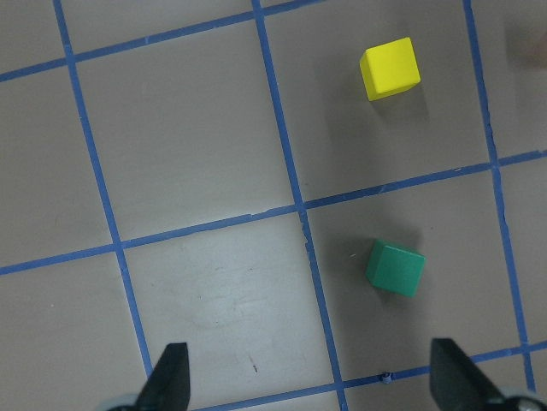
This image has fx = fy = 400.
Would a 120 mm slot accommodate the green cube near column 396, row 265 widthwise? Answer yes or no.
yes
Let me know whether the yellow cube near column 388, row 64 exceeds 38 mm in width. Answer yes or no.
yes
Could you estimate how far the green cube near column 396, row 265 is from the camera? I need it in millimetres.
Close to 453 mm.
